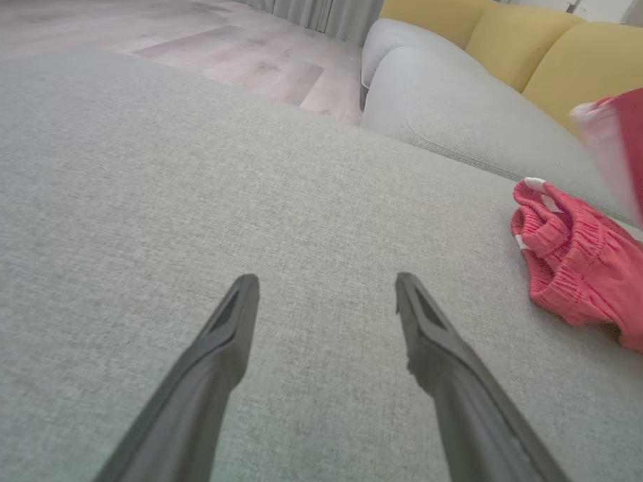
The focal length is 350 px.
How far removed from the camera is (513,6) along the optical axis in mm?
1910

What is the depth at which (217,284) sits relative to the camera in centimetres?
16.3

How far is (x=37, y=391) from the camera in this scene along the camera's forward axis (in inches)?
4.48

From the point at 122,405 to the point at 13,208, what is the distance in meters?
0.12

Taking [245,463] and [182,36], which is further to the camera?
[182,36]

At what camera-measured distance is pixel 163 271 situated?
0.16 m

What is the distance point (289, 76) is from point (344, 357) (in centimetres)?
193.6

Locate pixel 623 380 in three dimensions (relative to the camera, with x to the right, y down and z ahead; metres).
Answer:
(0.171, 0.079, 0.184)

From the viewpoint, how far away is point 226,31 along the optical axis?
2.22m

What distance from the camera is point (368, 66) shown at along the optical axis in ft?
5.78

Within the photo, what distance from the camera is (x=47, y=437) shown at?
106mm

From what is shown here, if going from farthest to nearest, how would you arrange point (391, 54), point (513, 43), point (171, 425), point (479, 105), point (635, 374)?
point (513, 43) → point (391, 54) → point (479, 105) → point (635, 374) → point (171, 425)

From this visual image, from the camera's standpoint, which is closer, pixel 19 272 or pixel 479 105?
pixel 19 272

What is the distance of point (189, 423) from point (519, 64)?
1.90m

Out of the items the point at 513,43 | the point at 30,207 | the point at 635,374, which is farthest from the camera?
the point at 513,43

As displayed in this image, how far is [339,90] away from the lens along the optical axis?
190.5 centimetres

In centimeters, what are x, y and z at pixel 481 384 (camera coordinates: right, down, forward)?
(3.2, 2.9, 6.8)

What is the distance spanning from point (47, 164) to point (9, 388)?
0.13 meters

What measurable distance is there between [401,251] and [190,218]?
0.408ft

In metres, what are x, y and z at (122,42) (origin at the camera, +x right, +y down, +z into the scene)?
(-0.856, -0.857, 1.509)

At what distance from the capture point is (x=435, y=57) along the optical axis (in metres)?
1.23

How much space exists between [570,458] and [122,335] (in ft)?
0.65

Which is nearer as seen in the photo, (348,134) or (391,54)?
(348,134)
